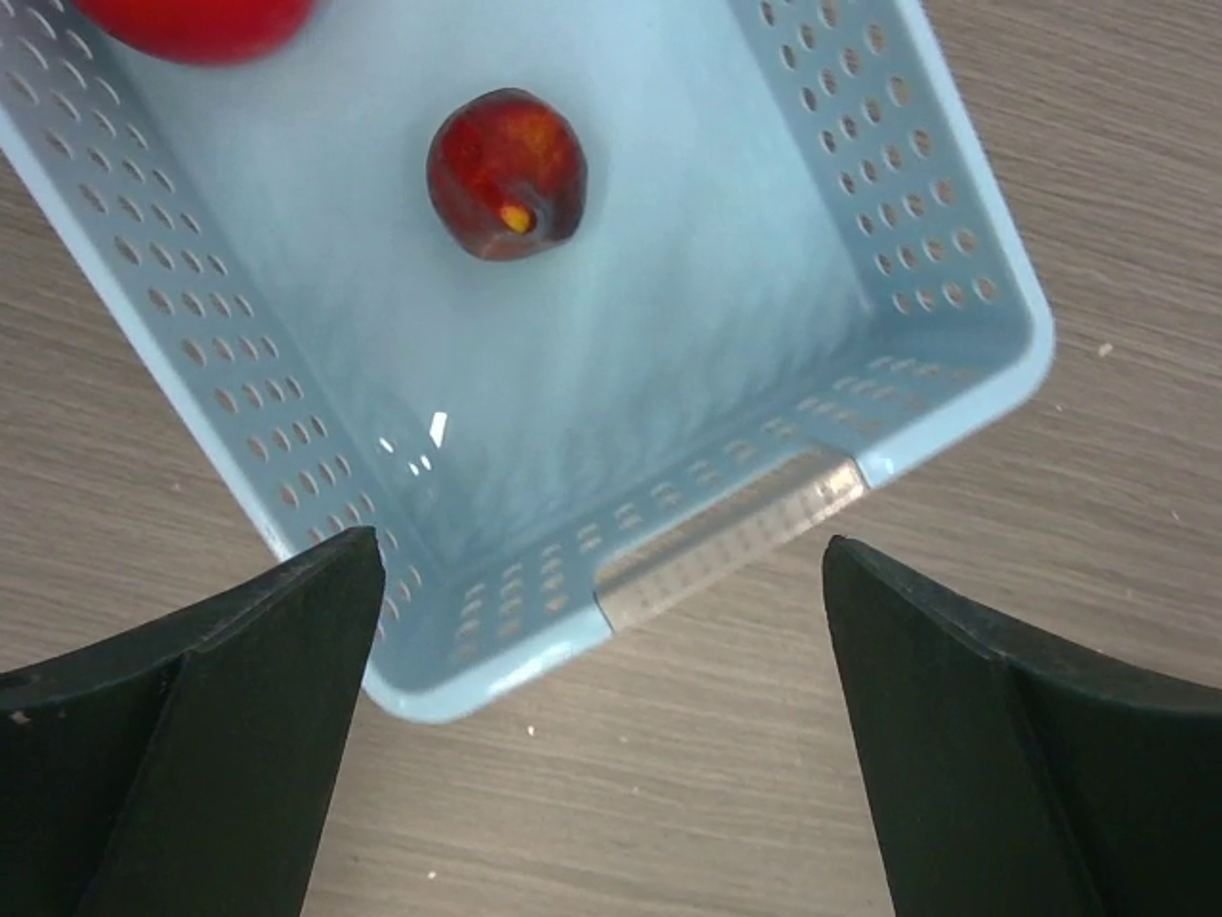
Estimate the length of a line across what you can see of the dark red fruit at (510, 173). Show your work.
Real span: about 4.9 cm
Opposite edges: (431, 200), (581, 150)
Span in the image = sqrt((581 - 431)^2 + (200 - 150)^2) = 158 px
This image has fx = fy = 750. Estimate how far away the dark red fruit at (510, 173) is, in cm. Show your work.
Distance = focal length * real span / span in the image = 750 * 4.9 / 158 = 23.3 cm
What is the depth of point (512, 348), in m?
0.269
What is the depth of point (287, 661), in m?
0.106
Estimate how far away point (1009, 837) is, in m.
0.081
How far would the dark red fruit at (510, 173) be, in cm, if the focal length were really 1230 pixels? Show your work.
Distance = focal length * real span / span in the image = 1230 * 4.9 / 158 = 38.1 cm
